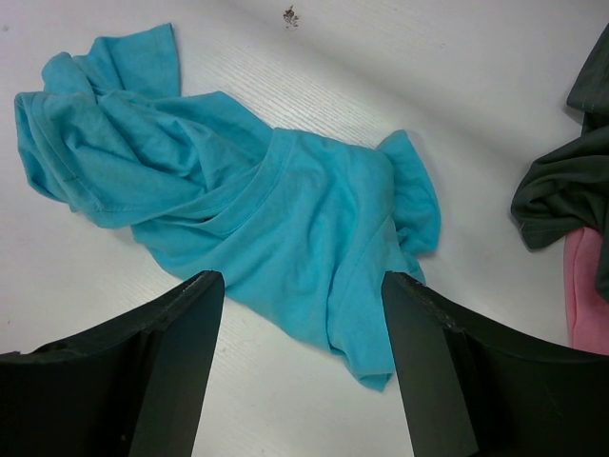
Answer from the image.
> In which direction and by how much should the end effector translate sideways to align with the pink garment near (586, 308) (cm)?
23.0 cm to the right, more or less.
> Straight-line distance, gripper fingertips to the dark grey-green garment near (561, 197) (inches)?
It's 10.1 in.
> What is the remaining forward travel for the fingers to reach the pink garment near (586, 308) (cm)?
Roughly 6.6 cm.
